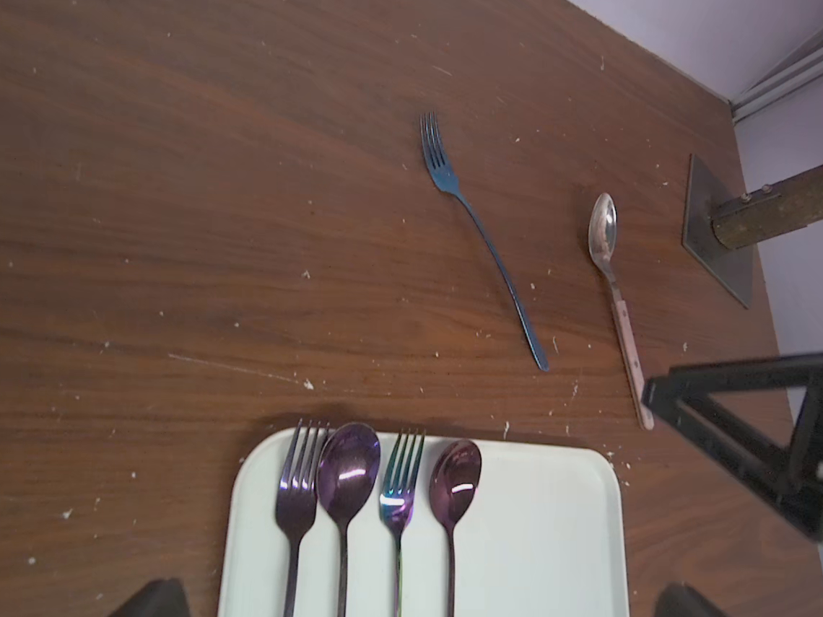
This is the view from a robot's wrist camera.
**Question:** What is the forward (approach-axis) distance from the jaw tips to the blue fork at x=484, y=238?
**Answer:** 35.1 centimeters

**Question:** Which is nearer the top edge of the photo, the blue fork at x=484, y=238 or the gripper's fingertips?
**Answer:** the blue fork at x=484, y=238

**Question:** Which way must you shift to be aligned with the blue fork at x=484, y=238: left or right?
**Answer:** right

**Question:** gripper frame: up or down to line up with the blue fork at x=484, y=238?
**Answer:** down

